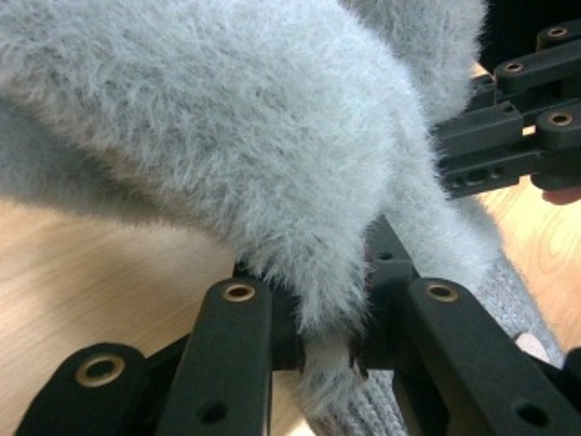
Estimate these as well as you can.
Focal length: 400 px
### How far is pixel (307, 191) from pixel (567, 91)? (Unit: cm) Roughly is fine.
10 cm

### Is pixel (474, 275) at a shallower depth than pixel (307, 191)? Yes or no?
no

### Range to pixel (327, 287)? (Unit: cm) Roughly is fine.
8 cm

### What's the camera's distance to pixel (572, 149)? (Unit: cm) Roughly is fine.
10 cm

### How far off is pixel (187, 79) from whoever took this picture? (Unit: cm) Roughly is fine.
8 cm

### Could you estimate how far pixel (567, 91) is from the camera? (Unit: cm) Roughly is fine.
12 cm

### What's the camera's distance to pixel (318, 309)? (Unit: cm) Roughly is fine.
8 cm

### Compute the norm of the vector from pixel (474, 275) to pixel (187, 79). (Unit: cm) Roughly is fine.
10 cm

